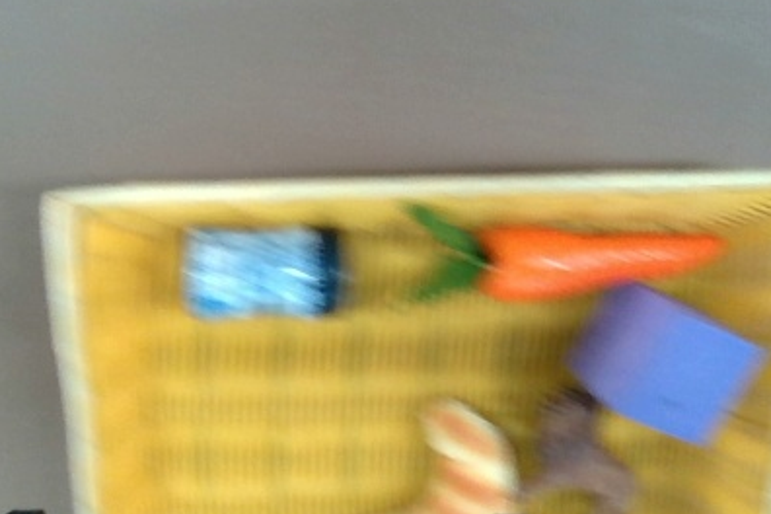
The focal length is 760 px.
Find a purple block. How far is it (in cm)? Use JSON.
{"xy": [664, 359], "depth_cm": 38.5}
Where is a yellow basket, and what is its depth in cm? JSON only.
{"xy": [244, 431], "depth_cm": 44.4}
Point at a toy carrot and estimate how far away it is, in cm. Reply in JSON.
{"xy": [598, 257], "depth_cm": 39.9}
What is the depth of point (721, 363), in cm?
38.9
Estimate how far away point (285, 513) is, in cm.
46.2
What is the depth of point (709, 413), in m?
0.397
